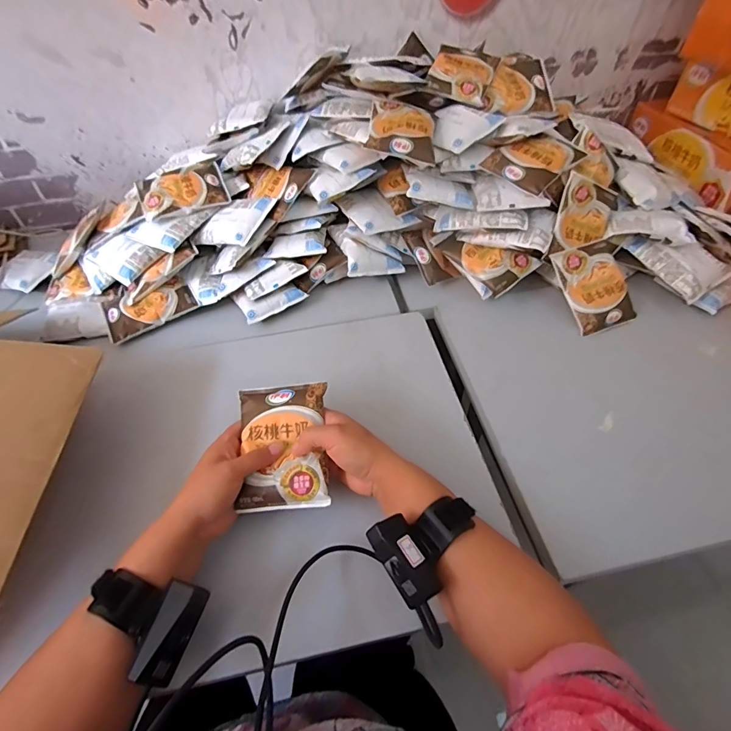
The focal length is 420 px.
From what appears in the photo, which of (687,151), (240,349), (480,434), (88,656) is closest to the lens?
(88,656)

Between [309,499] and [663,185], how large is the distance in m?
0.71

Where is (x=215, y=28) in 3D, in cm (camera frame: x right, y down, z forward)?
(-23.5, -53.0, 66.1)

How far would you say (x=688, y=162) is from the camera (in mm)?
805

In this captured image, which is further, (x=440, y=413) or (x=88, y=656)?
(x=440, y=413)

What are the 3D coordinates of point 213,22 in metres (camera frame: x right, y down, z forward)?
(-0.237, -0.535, 0.654)

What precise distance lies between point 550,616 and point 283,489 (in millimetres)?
255

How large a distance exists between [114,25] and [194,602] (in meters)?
0.80

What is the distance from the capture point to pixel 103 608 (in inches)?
13.22

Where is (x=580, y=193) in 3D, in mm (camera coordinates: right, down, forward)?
(312, -249, 608)

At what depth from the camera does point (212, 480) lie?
39.4 centimetres

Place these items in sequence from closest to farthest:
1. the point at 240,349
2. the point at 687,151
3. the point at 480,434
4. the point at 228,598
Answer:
the point at 228,598 < the point at 480,434 < the point at 240,349 < the point at 687,151

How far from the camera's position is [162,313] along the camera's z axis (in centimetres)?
62.7

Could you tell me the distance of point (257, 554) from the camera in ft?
1.38

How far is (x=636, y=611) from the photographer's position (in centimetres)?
166.4

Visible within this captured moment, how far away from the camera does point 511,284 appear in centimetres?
62.0

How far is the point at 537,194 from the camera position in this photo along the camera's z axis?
572 mm

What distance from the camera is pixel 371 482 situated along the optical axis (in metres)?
0.42

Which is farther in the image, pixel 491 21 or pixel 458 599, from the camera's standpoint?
pixel 491 21

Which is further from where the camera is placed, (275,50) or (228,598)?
(275,50)

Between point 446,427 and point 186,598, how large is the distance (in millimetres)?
318

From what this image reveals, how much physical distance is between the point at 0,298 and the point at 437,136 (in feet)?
2.49

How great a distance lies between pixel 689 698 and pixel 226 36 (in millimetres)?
2170
